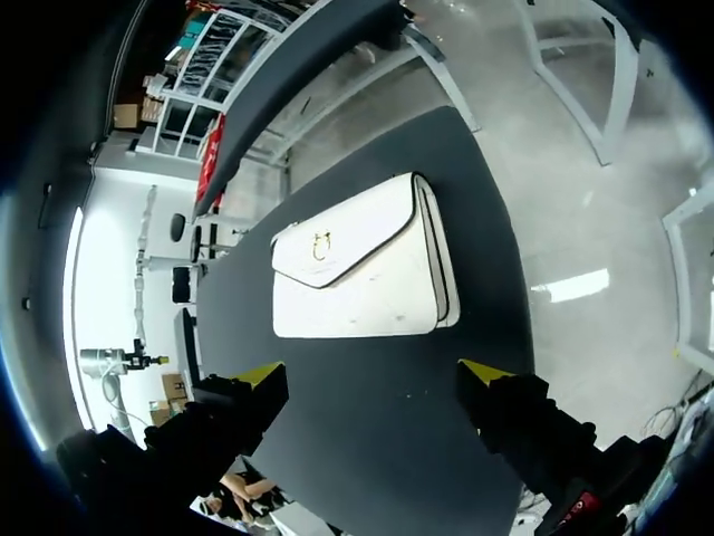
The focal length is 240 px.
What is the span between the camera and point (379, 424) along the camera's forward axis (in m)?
0.244

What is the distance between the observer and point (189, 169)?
2606 millimetres

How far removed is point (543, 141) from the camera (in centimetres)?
68.2

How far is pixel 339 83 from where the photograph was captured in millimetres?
1574

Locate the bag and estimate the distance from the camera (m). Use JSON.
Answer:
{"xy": [357, 262], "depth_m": 0.185}

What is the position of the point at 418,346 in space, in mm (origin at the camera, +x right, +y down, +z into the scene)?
(48, 68, 223)

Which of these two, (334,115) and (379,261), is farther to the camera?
(334,115)

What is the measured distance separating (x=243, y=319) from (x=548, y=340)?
1014 millimetres

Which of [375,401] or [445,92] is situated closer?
[375,401]

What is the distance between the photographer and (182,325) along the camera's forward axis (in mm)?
1346

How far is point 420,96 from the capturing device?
1.067 meters

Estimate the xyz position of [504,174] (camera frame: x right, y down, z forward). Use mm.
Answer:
(568, -433, 813)

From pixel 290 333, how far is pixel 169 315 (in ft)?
10.613

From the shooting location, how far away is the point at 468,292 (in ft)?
0.644

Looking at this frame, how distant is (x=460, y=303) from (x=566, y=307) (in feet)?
2.668

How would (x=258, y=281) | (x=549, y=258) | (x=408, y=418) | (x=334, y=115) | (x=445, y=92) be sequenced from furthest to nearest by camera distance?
1. (x=334, y=115)
2. (x=445, y=92)
3. (x=549, y=258)
4. (x=258, y=281)
5. (x=408, y=418)

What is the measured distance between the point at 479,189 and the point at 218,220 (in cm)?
160.4

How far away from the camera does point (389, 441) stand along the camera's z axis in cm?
23.4
